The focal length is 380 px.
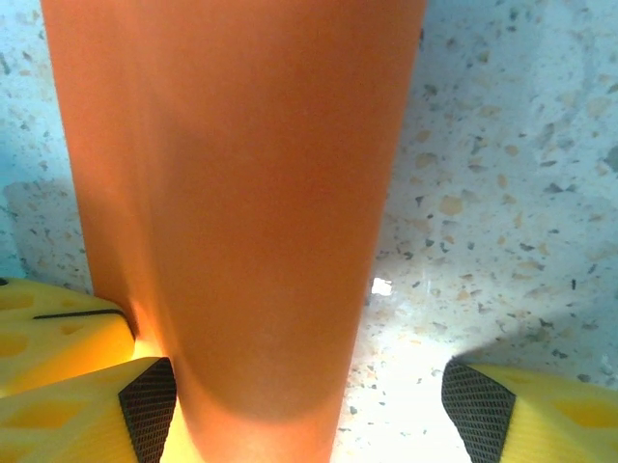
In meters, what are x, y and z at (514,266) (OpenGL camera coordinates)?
(0.041, -0.006, -0.075)

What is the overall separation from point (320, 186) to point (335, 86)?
1.7 cm

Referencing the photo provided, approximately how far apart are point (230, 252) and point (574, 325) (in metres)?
0.072

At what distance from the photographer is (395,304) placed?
0.086 metres

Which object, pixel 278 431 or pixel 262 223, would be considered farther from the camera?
pixel 278 431

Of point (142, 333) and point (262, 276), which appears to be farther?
point (142, 333)

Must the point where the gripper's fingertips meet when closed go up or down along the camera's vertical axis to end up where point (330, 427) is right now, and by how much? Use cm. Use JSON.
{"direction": "down", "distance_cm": 1.9}

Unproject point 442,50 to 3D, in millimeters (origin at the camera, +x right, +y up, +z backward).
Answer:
(22, 31, -64)

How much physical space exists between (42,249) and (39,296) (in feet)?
0.052

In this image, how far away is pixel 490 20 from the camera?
0.197 feet

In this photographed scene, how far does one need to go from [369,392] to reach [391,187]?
56 millimetres

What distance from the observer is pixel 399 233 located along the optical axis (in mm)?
79

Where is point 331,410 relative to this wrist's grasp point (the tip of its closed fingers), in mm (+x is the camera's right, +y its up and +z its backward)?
(4, -12, -8)

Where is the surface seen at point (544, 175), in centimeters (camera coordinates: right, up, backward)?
(4.2, 1.1, -6.7)

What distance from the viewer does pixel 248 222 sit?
7.3 centimetres

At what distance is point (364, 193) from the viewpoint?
0.072m

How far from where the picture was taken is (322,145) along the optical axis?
2.56 inches

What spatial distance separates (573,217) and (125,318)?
0.373 ft

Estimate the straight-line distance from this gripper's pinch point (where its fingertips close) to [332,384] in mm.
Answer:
6

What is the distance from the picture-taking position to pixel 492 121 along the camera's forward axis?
6.6cm

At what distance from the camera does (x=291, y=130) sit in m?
0.064

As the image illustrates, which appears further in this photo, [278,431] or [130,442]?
[278,431]

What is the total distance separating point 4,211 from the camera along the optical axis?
0.371 feet

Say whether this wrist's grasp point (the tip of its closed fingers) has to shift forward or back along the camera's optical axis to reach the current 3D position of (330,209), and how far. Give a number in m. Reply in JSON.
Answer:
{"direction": "back", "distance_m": 0.022}
